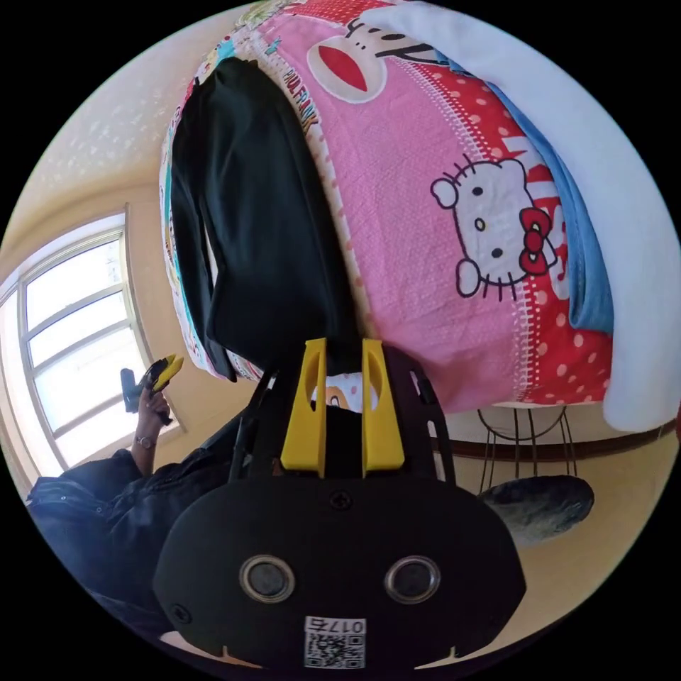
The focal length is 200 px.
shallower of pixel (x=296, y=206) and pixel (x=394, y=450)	pixel (x=394, y=450)
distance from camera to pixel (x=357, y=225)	10.4 centimetres
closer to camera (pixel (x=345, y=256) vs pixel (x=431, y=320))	pixel (x=431, y=320)
